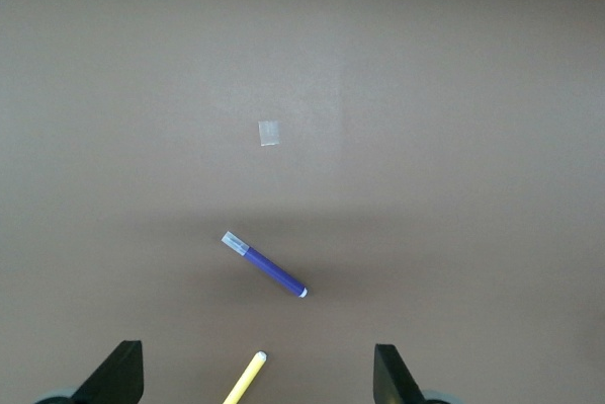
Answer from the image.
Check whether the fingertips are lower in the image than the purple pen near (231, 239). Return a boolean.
true
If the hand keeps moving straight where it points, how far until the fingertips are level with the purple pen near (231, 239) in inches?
13.7 inches
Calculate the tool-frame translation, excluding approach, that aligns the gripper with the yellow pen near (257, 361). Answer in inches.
1.0 inches to the left; 7.1 inches down
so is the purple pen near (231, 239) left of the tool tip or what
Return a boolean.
true
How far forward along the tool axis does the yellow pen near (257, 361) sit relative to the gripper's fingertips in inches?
13.7 inches
